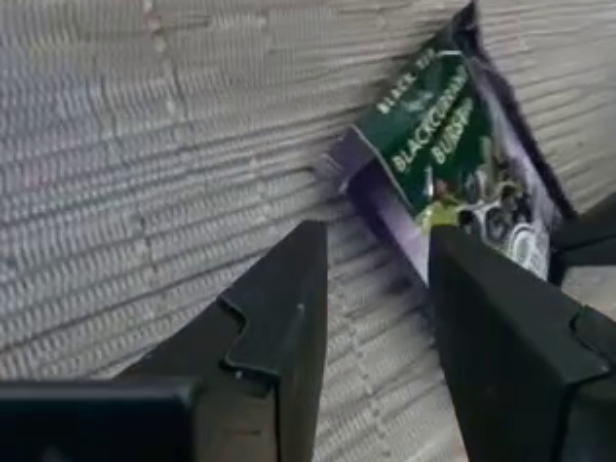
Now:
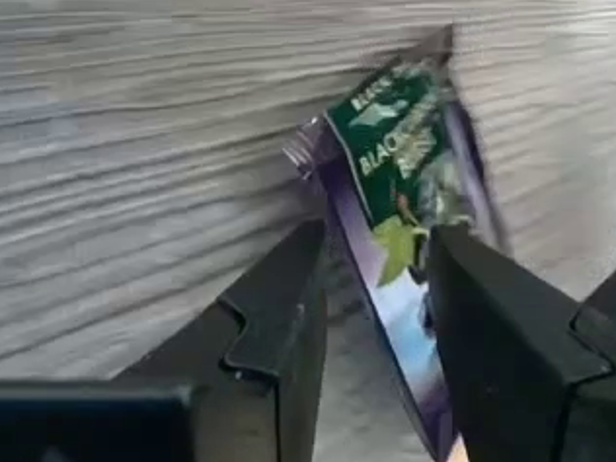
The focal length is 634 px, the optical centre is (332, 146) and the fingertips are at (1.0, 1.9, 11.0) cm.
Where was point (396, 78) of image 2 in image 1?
[422, 72]
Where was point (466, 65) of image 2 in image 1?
[504, 51]
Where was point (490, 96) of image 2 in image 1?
[529, 80]
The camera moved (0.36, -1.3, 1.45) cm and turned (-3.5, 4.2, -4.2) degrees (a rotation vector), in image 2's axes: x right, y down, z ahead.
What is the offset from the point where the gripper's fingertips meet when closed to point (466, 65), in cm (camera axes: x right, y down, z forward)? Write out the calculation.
Same point in image 1: (504, 51)
Lens distortion: small
Without the rotation = (504, 51) rotated by (3.5, -4.2, 4.2) degrees = (464, 24)
Parallax in y = 24 - 65 = -41 px
Pixels from centre = 24 - 146 = -122 px
Depth = (focal length * move down - pixels from centre * move ahead) / parallax = (634 * (-1.3) - (-122) * 1.45) / (-41) = (-824.2 - (-176.9)) / (-41) = -647.3 / (-41) = 15.8 cm
Right of the camera = (x - centre x) * depth / focal length = (466 - 332) * 15.8 / 634 = 3.3 cm
Down from the camera = (y - centre y) * depth / focal length = (65 - 146) * 15.8 / 634 = -2.0 cm
Offset = (right, down, depth) - fingertips = (3.3, -2.0, 15.8) - (1.0, 1.9, 11.0) = (2.3, -3.9, 4.8) cm
Is that point where the fingertips would close? no
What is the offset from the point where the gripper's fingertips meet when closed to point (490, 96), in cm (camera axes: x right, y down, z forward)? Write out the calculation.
Same point in image 1: (529, 80)
Lens distortion: small
Without the rotation = (529, 80) rotated by (3.5, -4.2, 4.2) degrees = (486, 55)
Parallax in y = 55 - 96 = -41 px
Pixels from centre = 55 - 146 = -91 px
Depth = (focal length * move down - pixels from centre * move ahead) / parallax = (634 * (-1.3) - (-91) * 1.45) / (-41) = (-824.2 - (-131.95)) / (-41) = -692.25 / (-41) = 16.9 cm
Right of the camera = (x - centre x) * depth / focal length = (490 - 332) * 16.9 / 634 = 4.2 cm
Down from the camera = (y - centre y) * depth / focal length = (96 - 146) * 16.9 / 634 = -1.3 cm
Offset = (right, down, depth) - fingertips = (4.2, -1.3, 16.9) - (1.0, 1.9, 11.0) = (3.2, -3.2, 5.9) cm
Is that point where the fingertips would close? no
